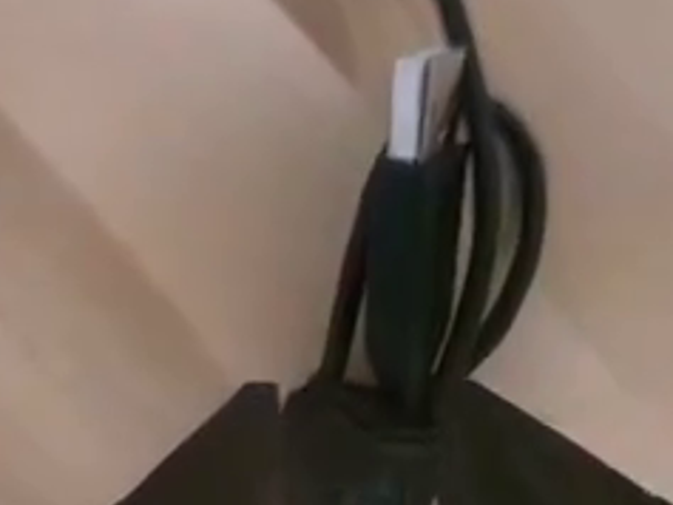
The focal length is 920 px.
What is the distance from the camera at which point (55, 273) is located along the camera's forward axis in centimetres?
14.5

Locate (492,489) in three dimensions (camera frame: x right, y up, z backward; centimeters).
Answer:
(1.4, -2.2, -8.4)

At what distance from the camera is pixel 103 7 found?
0.451ft

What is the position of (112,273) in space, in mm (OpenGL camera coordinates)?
(-36, -3, -145)

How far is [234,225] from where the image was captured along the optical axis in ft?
0.47

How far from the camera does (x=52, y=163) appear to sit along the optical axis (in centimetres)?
14.2

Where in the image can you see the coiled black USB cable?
[424,239]

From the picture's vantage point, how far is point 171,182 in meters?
0.14

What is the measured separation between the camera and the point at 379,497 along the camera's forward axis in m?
0.13

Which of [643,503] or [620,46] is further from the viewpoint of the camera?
[620,46]

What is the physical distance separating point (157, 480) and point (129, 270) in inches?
2.93

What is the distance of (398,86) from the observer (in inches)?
4.86

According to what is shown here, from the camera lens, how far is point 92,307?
14.6 cm

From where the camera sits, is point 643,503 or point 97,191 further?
point 97,191

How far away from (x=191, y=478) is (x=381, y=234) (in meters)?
0.06

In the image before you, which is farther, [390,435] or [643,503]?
[390,435]

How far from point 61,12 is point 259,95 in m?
0.03
